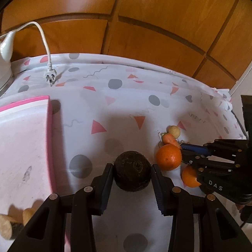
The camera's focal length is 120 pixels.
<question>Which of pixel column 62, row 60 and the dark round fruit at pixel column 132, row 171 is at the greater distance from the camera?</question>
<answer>Pixel column 62, row 60.</answer>
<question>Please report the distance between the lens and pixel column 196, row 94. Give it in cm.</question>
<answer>Roughly 33.7 centimetres.</answer>
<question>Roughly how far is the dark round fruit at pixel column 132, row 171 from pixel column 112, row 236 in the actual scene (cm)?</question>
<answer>Roughly 8.7 centimetres.</answer>
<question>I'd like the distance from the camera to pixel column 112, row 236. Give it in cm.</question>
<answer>Roughly 9.2 centimetres.</answer>
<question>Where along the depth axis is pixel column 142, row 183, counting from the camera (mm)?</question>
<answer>Roughly 106 millimetres.</answer>
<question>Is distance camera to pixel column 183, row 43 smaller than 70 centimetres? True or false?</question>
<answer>True.</answer>
